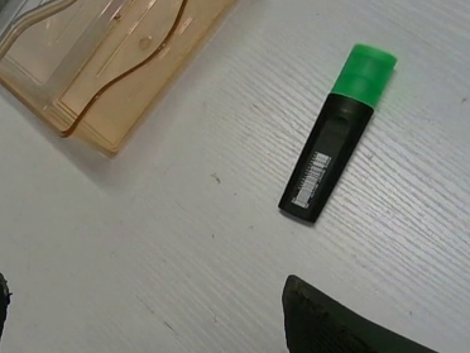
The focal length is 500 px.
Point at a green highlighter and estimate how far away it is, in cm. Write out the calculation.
Position in the image: (350, 104)
Edges: (294, 217), (378, 49)
Size in the image = √((378 − 294)² + (217 − 49)²) = 188 px
Real size ≈ 10.4 cm
Distance from the camera = focal length × real size / size in the image = 500 × 10.4 / 188 = 27.7 cm
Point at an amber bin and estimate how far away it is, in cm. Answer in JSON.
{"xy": [90, 60], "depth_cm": 35.9}
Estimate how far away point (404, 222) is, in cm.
27.5
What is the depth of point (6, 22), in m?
0.390
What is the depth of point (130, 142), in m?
0.339
